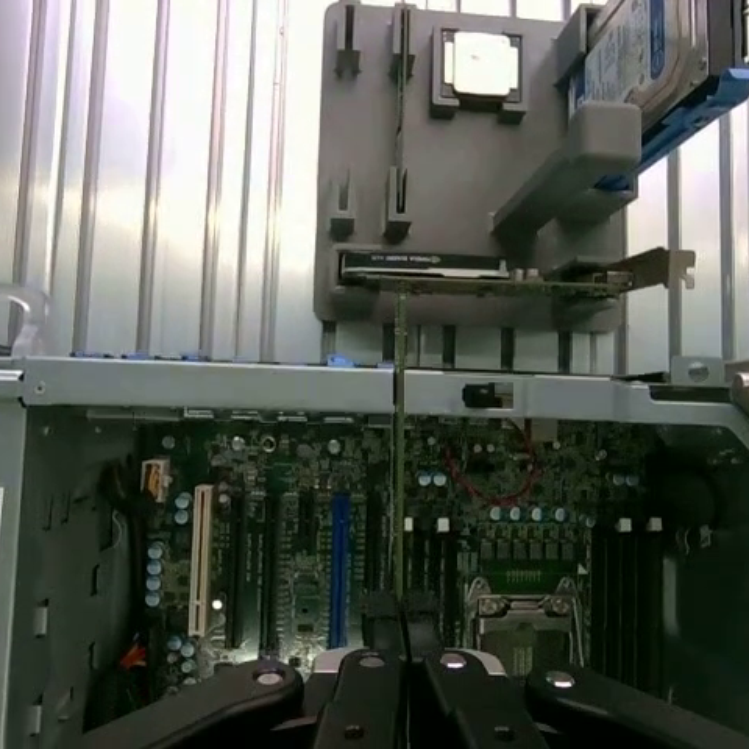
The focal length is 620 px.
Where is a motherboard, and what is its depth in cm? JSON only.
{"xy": [278, 523], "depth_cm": 37.3}
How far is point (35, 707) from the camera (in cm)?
24.2
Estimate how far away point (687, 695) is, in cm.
36.5
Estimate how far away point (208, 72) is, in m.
0.41
